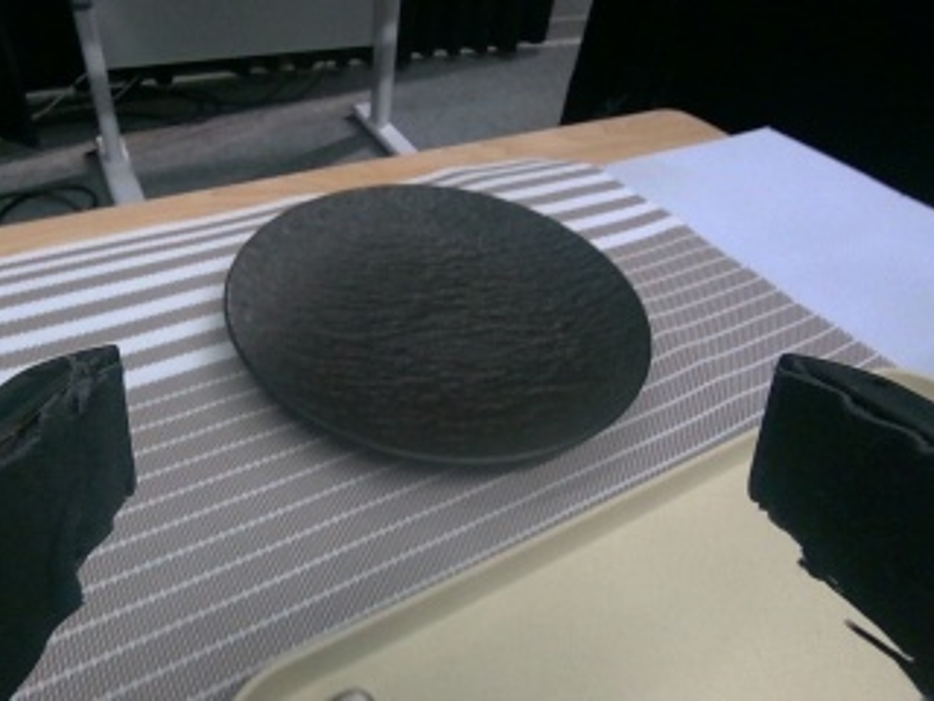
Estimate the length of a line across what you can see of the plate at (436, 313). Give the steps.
Actual span: about 20.1 cm
Edge pixels: (226, 303), (648, 345)
Span in the image = sqrt((648 - 226)^2 + (345 - 303)^2) = 424 px
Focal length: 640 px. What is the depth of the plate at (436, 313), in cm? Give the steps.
Distance from the camera = focal length * actual span / span in the image = 640 * 20.1 / 424 = 30.3 cm
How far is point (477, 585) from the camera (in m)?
0.221
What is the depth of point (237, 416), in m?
0.279
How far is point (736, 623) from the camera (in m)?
0.226
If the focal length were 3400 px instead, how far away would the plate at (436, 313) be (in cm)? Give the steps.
Distance from the camera = focal length * actual span / span in the image = 3400 * 20.1 / 424 = 161.2 cm
